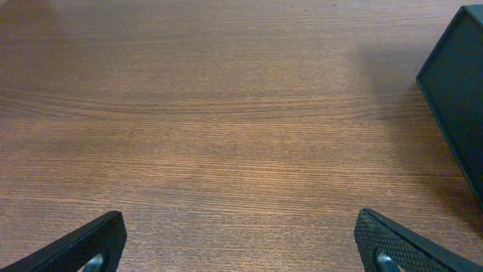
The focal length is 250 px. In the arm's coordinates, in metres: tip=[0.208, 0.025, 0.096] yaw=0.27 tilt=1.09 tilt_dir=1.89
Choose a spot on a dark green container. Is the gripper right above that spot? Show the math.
Dark green container: pixel (450, 75)
Spot straight below the gripper: (253, 267)
Error right in the image ~ 0.188 m
Error up in the image ~ 0.151 m
Image right, in the arm's axes = (cos(yaw), sin(yaw)) = (cos(0.27), sin(0.27)) = (0.964, 0.267)
Image up, in the arm's axes = (-sin(yaw), cos(yaw)) = (-0.267, 0.964)
Move = error right * image right + error up * image up = 0.188 * (0.964, 0.267) + 0.151 * (-0.267, 0.964) = (0.141, 0.196) m
New position = tip + move = (0.208, 0.025) + (0.141, 0.196) = (0.349, 0.221) m
Length of the move = sqrt(0.141**2 + 0.196**2) = 0.241 m
Lined up (within 0.02 m)? 0.241 >= 0.02, so no
